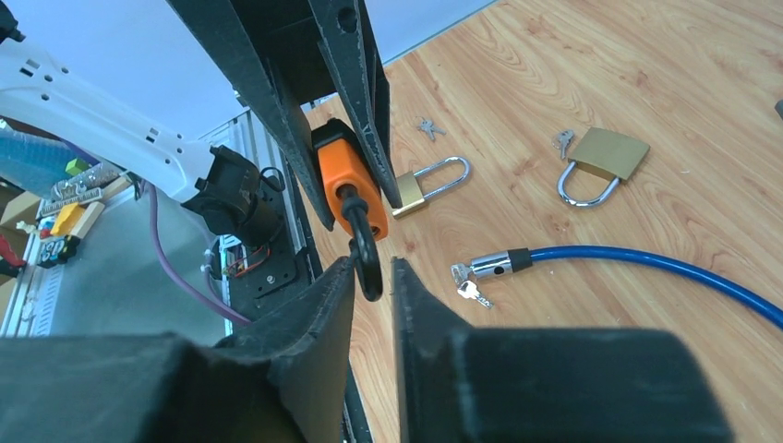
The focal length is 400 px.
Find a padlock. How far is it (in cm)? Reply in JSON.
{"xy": [608, 156], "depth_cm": 43.2}
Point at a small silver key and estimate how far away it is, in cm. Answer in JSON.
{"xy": [561, 142], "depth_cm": 47.6}
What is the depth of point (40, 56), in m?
0.35
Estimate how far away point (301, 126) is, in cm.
17.8
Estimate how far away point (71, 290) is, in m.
0.68
